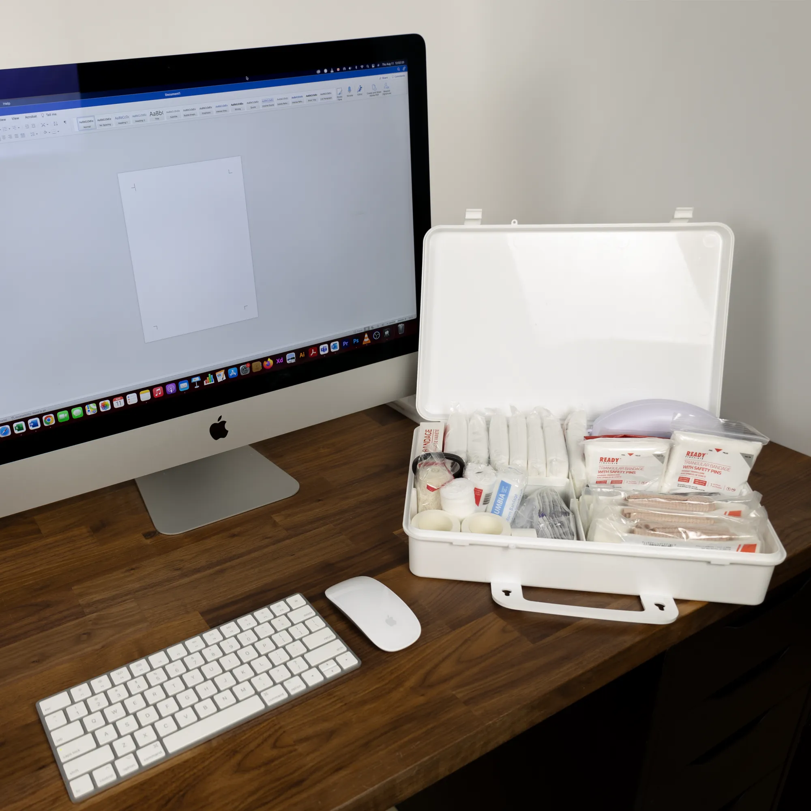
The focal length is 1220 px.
<question>How far from the camera would you say the white first aid kit box near (565,365) is? No need to be exact. Use a full sentence.</question>
<answer>The distance between the lens and the white first aid kit box near (565,365) is 50 inches.</answer>
<question>Between the apple wireless keyboard near (189,694) and the monitor stand near (213,489), which is further from where the shot was taken? Use a full sentence.</question>
<answer>Measured from the camera, the farther of the monitor stand near (213,489) and the apple wireless keyboard near (189,694) is the monitor stand.</answer>
<question>Estimate the distance from the camera to the white gauze roll near (576,448). No need to be exact. Use a full sentence.</question>
<answer>The camera is separated from the white gauze roll near (576,448) by 47 inches.</answer>
<question>Out of the keyboard key near (212,724) and the point at (103,456), which is closer in? Use a full sentence.</question>
<answer>Of the point at (103,456) and the keyboard key near (212,724), the one nearer the lens is the keyboard key near (212,724).</answer>
